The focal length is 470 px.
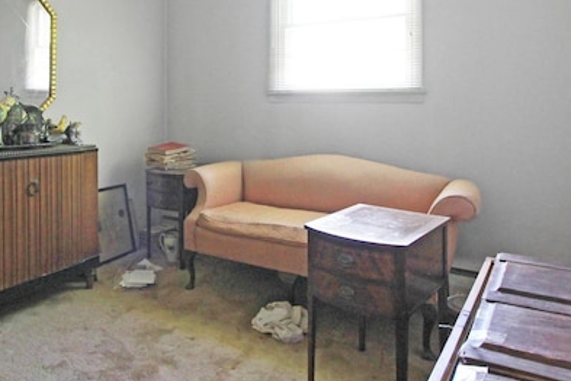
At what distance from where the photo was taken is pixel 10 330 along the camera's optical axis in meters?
2.43

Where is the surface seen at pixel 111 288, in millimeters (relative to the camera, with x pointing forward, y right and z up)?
(3085, -1176, -657)

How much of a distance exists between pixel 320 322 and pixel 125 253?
179 cm

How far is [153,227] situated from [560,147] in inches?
120

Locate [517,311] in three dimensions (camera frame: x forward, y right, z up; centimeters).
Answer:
(121, 54, -28)

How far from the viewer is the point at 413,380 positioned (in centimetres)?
222

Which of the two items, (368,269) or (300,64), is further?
(300,64)

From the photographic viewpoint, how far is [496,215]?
3126mm

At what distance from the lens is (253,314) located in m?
2.83

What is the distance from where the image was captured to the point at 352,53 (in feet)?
11.3

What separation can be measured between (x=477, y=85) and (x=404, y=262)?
1818mm

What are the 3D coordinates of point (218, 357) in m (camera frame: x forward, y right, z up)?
(2.32, -0.33, -0.80)

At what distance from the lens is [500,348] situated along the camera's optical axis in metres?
1.04

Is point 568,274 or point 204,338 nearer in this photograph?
point 568,274

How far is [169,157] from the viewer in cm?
353

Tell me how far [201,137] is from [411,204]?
6.21 feet

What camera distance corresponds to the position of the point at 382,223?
2.01m

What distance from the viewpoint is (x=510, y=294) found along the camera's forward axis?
52.3 inches

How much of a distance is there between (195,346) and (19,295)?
1109mm

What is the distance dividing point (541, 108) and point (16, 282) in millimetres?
3230

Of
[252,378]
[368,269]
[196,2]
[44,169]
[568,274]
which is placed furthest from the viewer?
[196,2]

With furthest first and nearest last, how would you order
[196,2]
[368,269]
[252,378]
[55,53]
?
1. [196,2]
2. [55,53]
3. [252,378]
4. [368,269]

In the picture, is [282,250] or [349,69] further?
[349,69]
